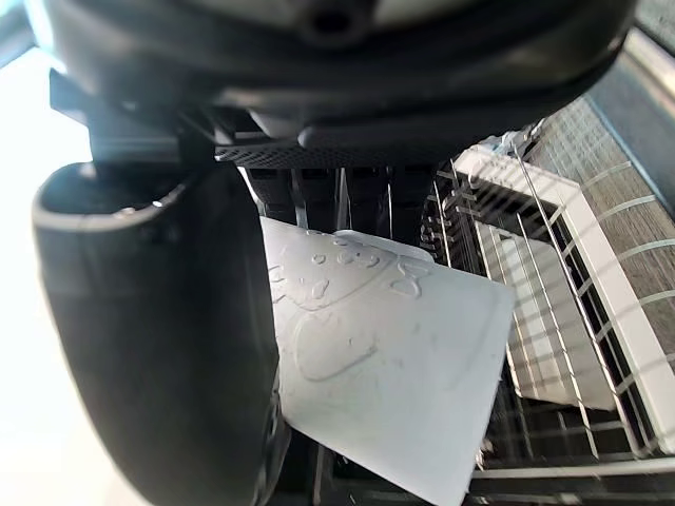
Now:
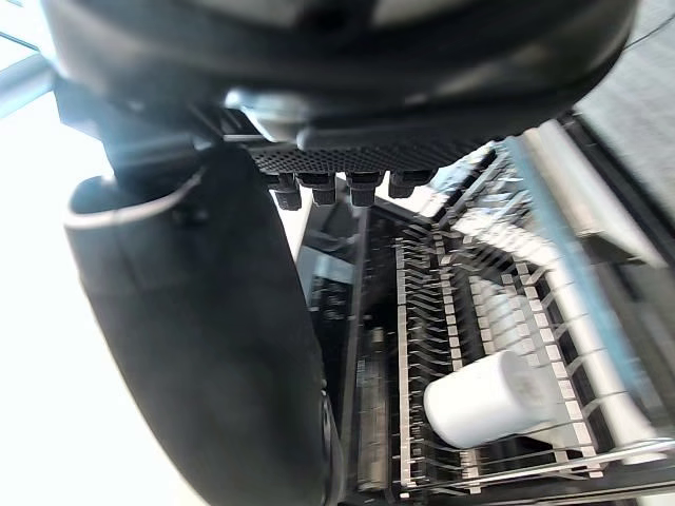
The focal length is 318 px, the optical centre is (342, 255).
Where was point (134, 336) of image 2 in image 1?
on the gripper
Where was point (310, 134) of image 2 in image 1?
on the gripper
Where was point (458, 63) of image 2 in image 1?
on the gripper
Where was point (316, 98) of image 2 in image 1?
on the gripper
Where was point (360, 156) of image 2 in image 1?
on the gripper
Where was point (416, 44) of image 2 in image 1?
on the gripper
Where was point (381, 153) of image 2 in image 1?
on the gripper
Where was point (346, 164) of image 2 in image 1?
on the gripper
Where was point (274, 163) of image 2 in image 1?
on the gripper
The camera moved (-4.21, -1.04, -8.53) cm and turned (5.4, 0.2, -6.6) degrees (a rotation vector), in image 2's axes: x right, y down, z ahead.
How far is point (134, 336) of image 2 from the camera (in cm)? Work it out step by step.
In image 1: it moves with the camera, so can't triangulate
Estimated depth ~ 5.3 cm
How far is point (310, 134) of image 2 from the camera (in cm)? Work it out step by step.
In image 1: it moves with the camera, so can't triangulate
Estimated depth ~ 5.7 cm
